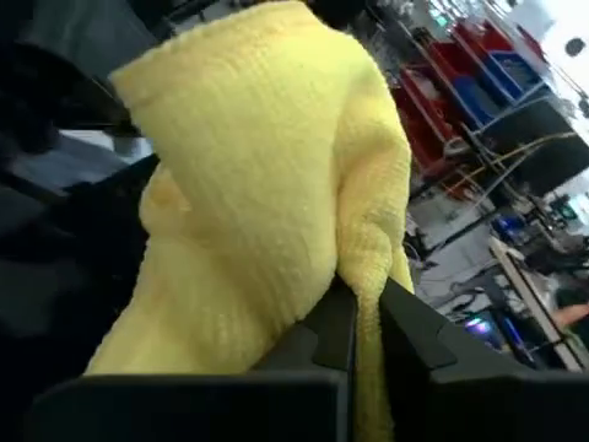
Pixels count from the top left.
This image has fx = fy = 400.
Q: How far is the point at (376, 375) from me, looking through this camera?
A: about 82 mm
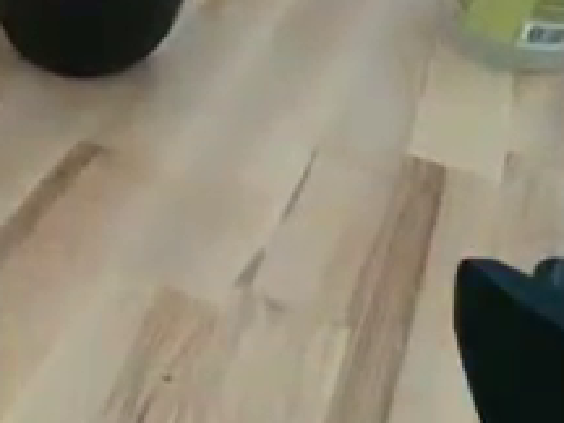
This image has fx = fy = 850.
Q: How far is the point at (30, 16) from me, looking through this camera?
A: about 377 mm
